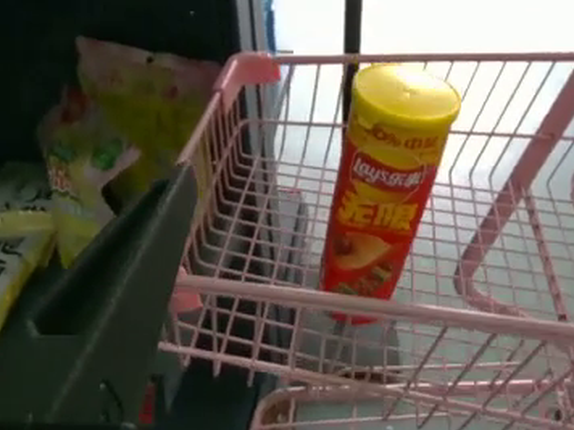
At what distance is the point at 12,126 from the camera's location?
731 mm

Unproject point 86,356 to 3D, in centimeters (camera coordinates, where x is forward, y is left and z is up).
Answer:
(7.7, 2.7, -1.9)

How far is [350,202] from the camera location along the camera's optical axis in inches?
14.27

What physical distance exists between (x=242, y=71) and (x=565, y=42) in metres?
2.18

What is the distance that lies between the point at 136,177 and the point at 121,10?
188mm

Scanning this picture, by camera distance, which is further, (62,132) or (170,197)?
(62,132)

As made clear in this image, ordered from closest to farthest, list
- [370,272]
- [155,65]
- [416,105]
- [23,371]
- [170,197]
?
[23,371]
[170,197]
[416,105]
[370,272]
[155,65]

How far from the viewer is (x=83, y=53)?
0.62m

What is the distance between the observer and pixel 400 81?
0.33 meters

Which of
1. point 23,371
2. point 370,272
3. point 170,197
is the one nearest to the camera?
point 23,371

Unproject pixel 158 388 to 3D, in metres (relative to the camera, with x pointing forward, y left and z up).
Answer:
(0.523, 0.118, -0.164)

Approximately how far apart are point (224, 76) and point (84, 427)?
1.560ft

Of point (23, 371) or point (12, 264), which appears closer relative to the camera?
point (23, 371)

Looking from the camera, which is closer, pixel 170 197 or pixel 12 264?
pixel 170 197

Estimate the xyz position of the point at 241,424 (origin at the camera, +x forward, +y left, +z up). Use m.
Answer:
(0.850, 0.067, -0.327)

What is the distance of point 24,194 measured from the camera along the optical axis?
2.289 feet

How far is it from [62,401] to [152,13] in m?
0.58

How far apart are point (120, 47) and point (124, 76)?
3.2 centimetres

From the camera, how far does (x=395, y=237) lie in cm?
37.3

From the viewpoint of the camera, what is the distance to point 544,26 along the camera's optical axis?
7.533ft

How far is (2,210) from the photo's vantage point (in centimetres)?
68.0

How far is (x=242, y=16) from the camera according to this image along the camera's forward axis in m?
0.59

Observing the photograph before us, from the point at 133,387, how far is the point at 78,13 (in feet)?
1.98
